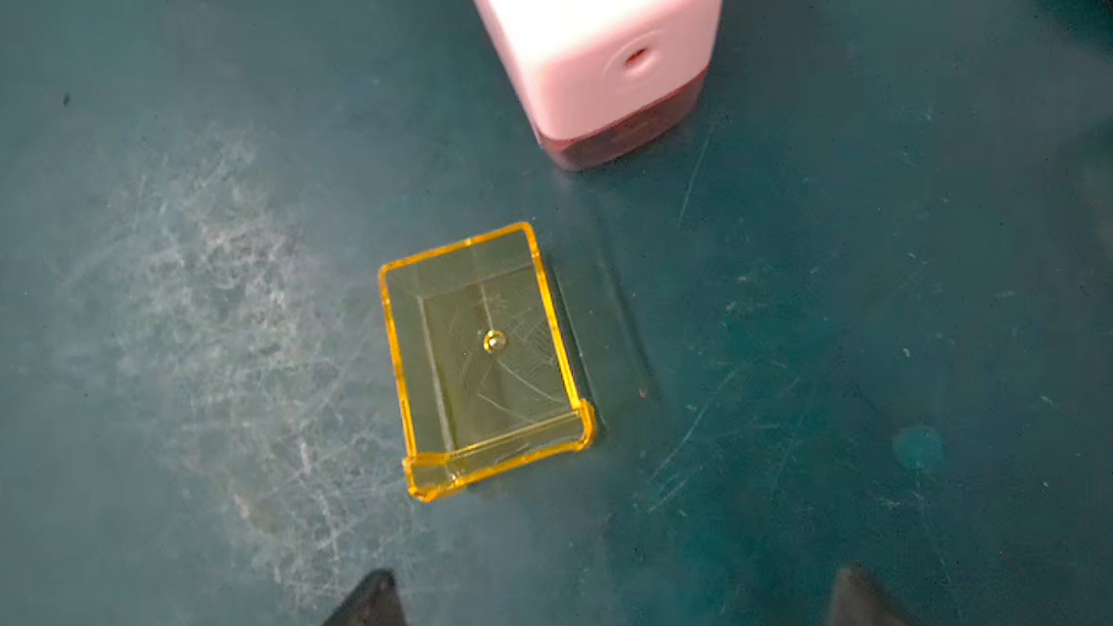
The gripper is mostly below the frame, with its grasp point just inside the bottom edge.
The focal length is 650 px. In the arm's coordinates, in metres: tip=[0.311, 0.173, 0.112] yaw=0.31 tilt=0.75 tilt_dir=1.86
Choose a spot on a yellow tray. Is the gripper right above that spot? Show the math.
Yellow tray: pixel (487, 356)
Where the gripper would land: (597, 526)
Gap right in the image ≈ -0.035 m
Gap up in the image ≈ 0.046 m
Image right, in the arm's axes = (cos(yaw), sin(yaw)) = (cos(0.31), sin(0.31)) = (0.952, 0.305)
Image up, in the arm's axes = (-sin(yaw), cos(yaw)) = (-0.305, 0.952)
Move = gap right × image right + gap up × image up = -0.035 × (0.952, 0.305) + 0.046 × (-0.305, 0.952) = (-0.047, 0.033) m
Target = tip + move = (0.311, 0.173) + (-0.047, 0.033) = (0.264, 0.206) m
Distance to move = √((-0.047)² + 0.033²) = 0.057 m
Lined up (within 0.02 m)? 0.057 ≥ 0.02, so no
